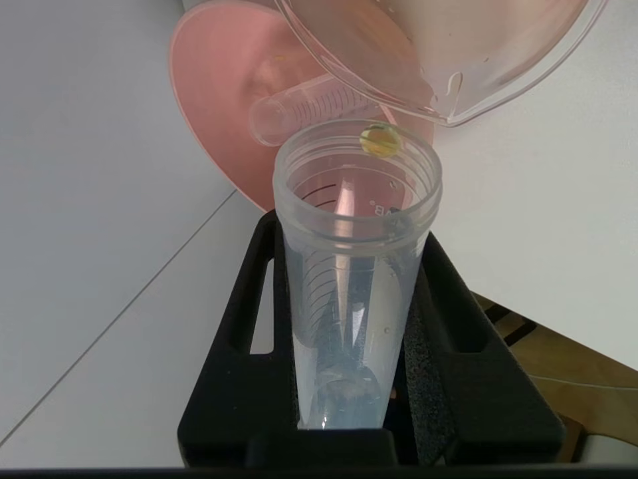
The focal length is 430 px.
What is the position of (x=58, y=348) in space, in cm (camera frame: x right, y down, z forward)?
(-20.7, 8.6, 33.3)

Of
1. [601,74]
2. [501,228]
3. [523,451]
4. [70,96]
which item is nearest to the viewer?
[523,451]

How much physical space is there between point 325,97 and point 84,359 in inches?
11.85

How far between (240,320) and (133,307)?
34.4cm

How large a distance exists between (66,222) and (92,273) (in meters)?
0.056

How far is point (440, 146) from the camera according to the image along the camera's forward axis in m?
0.272

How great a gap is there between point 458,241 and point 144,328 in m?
0.306

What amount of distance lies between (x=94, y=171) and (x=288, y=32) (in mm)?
164

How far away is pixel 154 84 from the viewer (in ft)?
0.997

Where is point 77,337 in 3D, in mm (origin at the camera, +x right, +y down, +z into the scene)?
(-199, 81, 346)

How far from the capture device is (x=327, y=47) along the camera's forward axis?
0.508ft

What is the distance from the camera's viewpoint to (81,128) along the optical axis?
0.884 feet

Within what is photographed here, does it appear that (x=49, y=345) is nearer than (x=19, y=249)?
No

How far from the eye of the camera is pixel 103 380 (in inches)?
15.67

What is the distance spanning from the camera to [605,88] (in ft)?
0.632

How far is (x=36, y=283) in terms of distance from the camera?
291mm

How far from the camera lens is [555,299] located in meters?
0.320

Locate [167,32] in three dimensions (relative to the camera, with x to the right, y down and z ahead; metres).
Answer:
(-0.106, -0.144, 0.293)

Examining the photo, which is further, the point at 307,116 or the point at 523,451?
the point at 307,116

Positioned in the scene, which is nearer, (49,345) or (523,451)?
(523,451)

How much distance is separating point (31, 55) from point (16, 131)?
4.3 cm

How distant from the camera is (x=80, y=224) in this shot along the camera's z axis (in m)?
0.301

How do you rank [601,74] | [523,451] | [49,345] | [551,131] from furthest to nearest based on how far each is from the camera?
[49,345] → [551,131] → [601,74] → [523,451]
